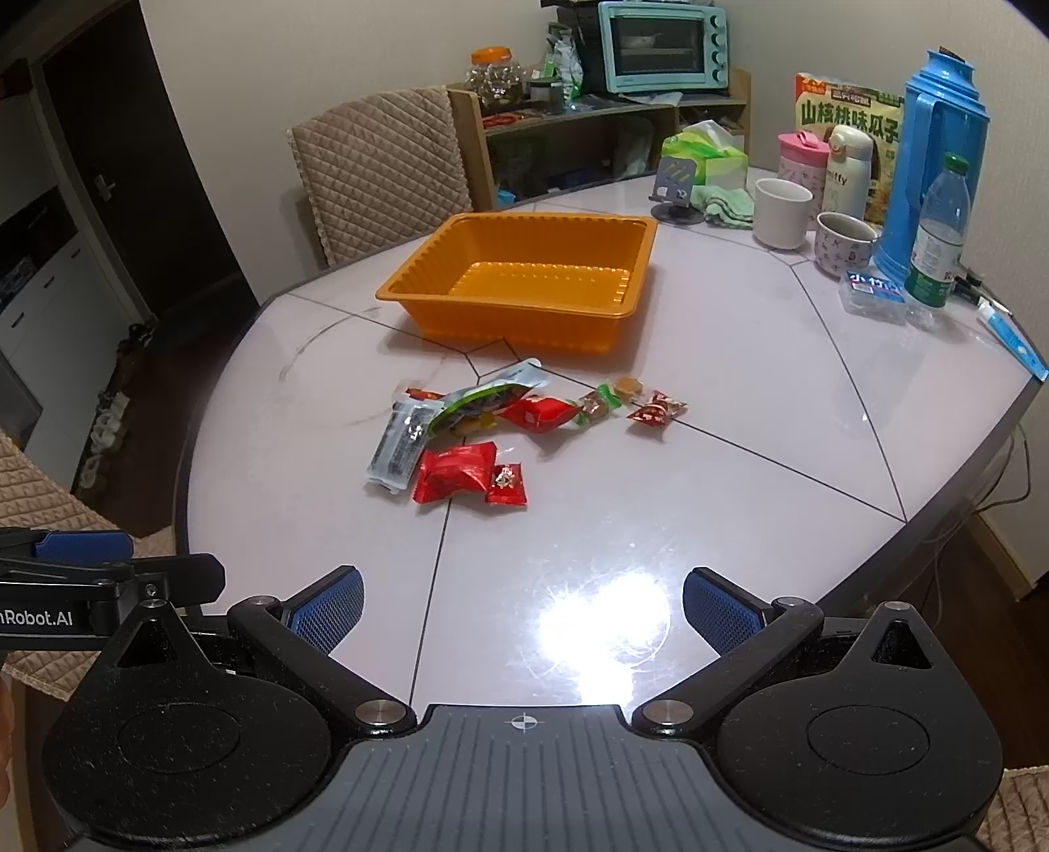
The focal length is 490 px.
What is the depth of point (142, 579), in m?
0.129
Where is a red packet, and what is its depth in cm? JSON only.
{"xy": [460, 468], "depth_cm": 37.3}
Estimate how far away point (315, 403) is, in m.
0.499
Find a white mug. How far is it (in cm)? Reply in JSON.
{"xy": [781, 202], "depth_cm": 52.0}
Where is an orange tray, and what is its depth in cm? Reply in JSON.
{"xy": [537, 279], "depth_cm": 58.8}
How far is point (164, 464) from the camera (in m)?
1.566
